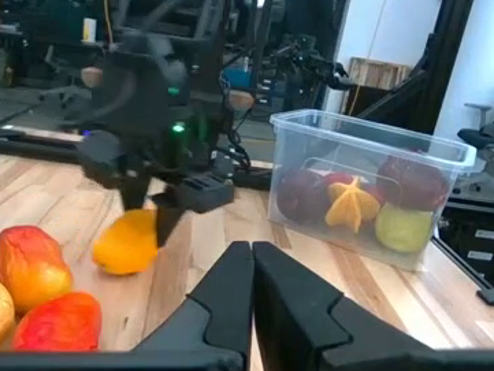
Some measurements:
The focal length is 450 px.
> I'd like to know the width of the bin @ column 366, row 174. Round it. Answer in a sentence.
I'd estimate 22 centimeters.
